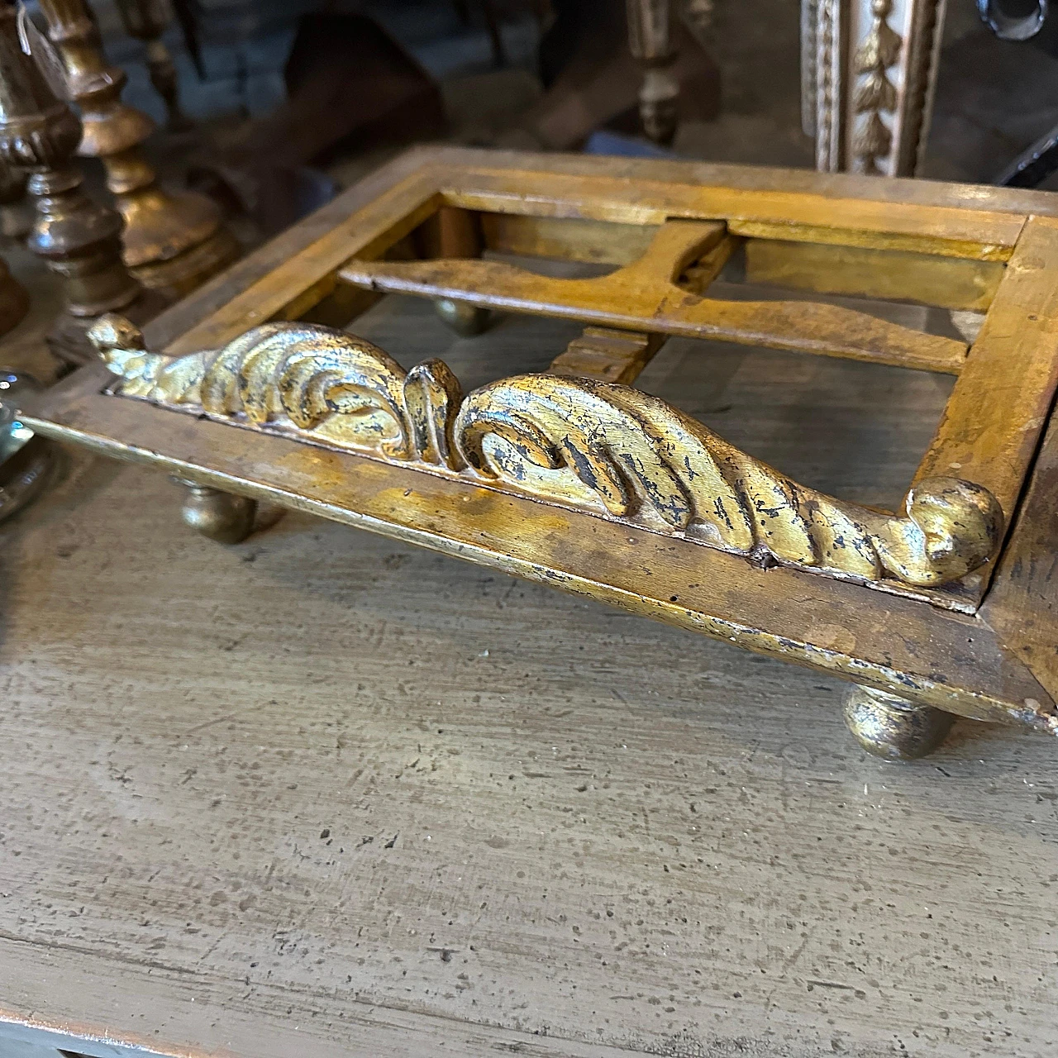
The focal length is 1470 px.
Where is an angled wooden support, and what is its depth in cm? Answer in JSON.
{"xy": [669, 301], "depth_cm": 54.4}
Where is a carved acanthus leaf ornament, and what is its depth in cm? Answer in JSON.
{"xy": [559, 449], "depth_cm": 46.7}
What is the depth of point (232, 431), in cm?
53.6
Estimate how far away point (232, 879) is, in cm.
48.3
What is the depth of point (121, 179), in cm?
78.6
